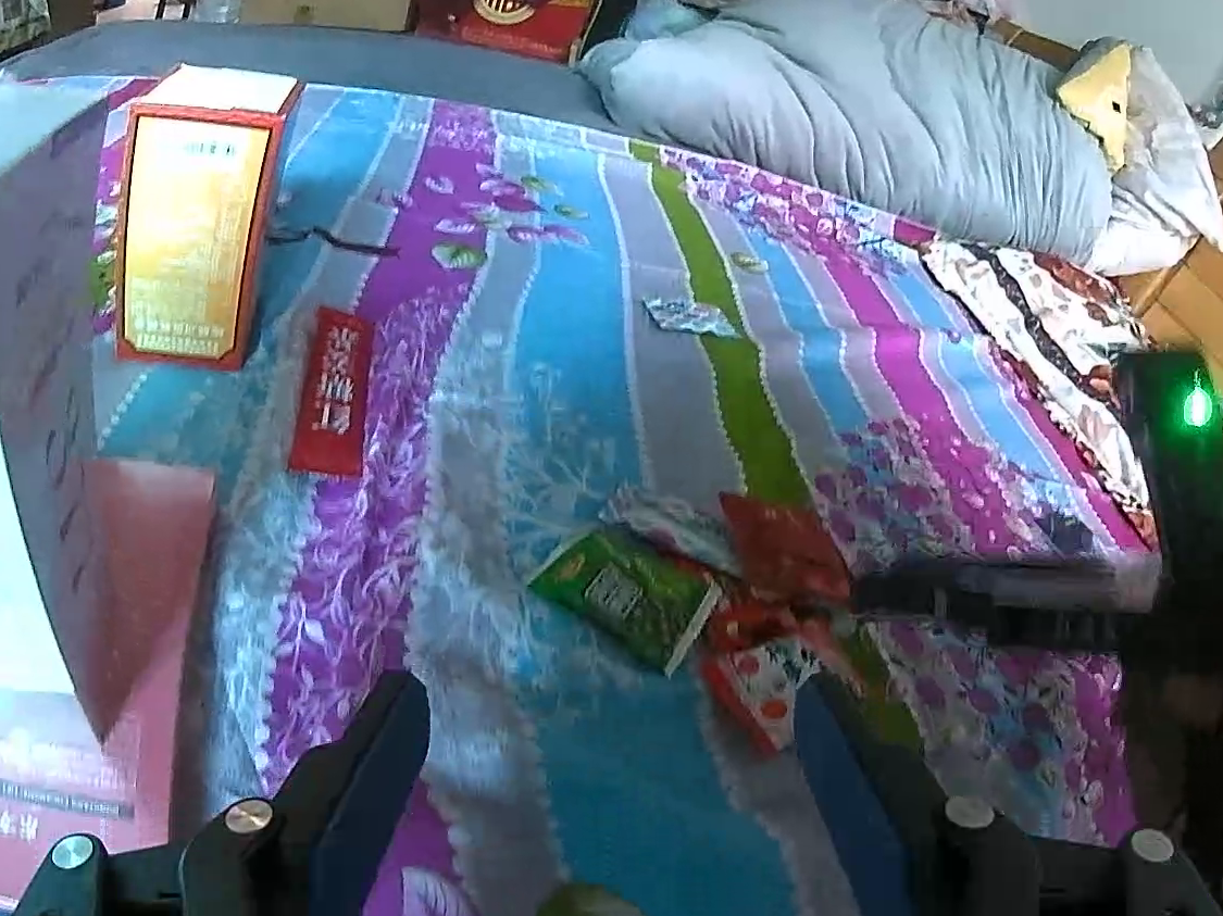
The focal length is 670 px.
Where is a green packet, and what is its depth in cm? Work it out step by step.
Pixel: (627, 594)
Opposite edges: (564, 544), (700, 634)
Span in pixels = √((700 − 564)² + (634 − 544)²) = 163 px
Actual span ≈ 7.2 cm
Depth = focal length × actual span / span in pixels = 670 × 7.2 / 163 = 29.6 cm
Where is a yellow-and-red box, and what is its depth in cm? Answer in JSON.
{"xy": [198, 221], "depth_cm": 24.4}
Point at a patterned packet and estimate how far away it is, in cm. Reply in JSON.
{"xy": [686, 317], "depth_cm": 49.7}
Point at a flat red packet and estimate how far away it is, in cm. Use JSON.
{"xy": [333, 391], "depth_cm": 31.4}
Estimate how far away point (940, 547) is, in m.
0.401
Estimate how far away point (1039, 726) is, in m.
0.304
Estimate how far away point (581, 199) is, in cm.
59.3
